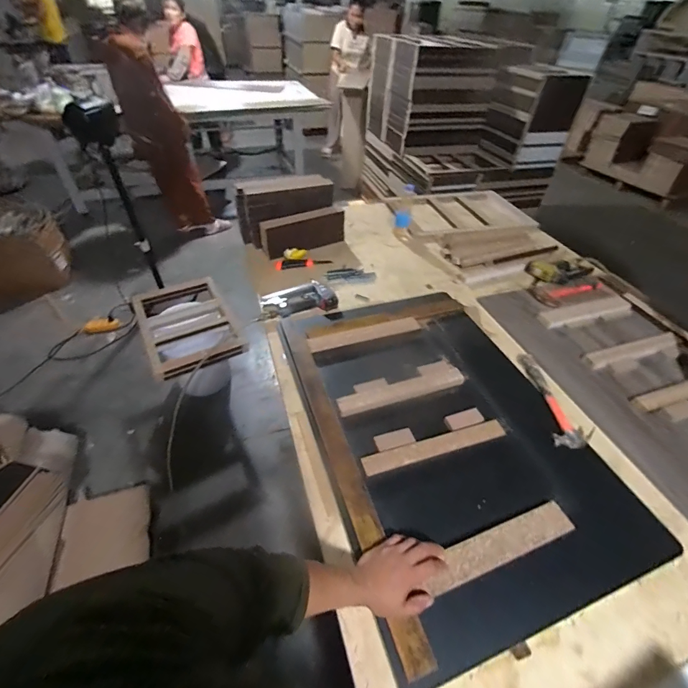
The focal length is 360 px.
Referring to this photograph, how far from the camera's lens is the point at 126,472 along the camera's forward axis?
5.365ft

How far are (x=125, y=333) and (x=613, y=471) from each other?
243.0 centimetres

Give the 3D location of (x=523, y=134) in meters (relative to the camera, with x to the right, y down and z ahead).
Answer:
(1.135, -1.324, 2.245)

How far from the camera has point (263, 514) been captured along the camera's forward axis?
1.502m

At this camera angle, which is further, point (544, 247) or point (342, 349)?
point (544, 247)

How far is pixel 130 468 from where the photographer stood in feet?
5.388

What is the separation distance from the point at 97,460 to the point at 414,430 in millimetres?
1590

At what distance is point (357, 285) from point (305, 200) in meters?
0.389

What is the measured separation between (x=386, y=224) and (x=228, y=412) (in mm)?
1199

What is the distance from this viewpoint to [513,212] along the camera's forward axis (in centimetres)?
167.1

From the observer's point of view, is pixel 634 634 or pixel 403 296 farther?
pixel 403 296

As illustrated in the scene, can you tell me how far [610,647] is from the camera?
1.768 feet

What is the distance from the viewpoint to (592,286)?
1.175 m

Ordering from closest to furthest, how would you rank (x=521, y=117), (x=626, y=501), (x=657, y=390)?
(x=626, y=501) < (x=657, y=390) < (x=521, y=117)

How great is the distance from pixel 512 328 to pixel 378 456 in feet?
1.990

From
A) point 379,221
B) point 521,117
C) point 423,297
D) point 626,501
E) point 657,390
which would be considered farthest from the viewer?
point 521,117

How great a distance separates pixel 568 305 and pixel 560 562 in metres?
0.777

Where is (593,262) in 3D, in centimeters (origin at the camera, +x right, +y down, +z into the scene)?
(94.9, -31.1, 135.0)

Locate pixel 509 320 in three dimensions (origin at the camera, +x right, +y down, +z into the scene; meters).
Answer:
(0.498, -0.072, 1.067)

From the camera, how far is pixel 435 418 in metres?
0.780

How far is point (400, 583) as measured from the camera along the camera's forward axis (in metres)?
0.527

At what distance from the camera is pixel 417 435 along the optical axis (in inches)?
29.45

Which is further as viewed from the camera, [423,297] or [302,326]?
[423,297]
